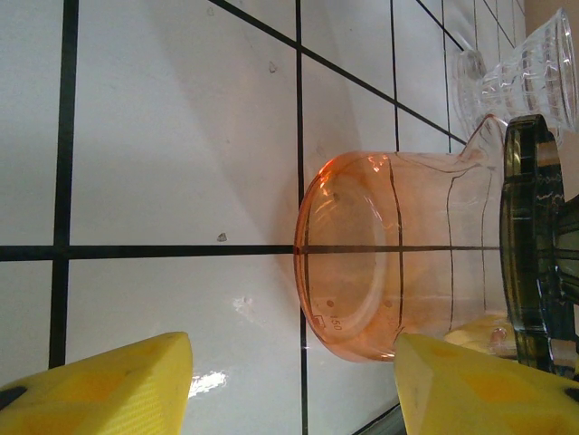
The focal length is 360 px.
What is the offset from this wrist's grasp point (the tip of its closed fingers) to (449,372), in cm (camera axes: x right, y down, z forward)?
(3.0, -0.4, -2.4)

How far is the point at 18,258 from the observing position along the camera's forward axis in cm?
9.2

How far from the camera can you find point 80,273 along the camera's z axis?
102 millimetres

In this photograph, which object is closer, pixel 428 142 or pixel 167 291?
pixel 167 291

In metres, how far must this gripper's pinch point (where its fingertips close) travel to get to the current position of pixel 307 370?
0.08

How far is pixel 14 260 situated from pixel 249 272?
78 mm

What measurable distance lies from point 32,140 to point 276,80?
10.3 cm

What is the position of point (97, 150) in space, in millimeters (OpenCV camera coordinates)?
(-57, -21, 107)

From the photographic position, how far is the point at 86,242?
103mm

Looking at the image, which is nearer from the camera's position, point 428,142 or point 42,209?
point 42,209

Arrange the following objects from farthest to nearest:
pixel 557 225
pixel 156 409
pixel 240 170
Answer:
pixel 240 170 > pixel 557 225 > pixel 156 409

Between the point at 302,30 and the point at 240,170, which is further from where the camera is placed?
the point at 302,30

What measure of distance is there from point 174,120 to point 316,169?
78mm

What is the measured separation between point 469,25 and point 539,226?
362mm

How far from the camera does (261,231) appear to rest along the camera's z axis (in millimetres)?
152

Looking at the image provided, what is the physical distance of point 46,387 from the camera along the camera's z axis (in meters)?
0.06

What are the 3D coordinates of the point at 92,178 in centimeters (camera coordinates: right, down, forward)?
(-5.8, -1.2, 10.6)

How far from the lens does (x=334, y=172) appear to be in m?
0.18

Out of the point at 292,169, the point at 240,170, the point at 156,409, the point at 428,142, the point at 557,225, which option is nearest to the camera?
the point at 156,409

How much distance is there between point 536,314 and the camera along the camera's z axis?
0.379 ft

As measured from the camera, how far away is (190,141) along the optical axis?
0.13 meters

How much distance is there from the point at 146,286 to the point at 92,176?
0.04 meters

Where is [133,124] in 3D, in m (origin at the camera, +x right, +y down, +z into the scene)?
(-0.050, -0.031, 0.116)

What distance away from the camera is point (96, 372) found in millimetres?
71

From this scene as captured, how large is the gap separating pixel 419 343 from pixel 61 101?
0.12 meters

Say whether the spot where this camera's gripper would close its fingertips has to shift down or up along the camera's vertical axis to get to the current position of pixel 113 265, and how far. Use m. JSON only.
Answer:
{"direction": "up", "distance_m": 0.020}

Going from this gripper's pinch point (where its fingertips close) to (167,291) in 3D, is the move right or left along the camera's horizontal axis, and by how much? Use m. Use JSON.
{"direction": "left", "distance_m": 0.042}
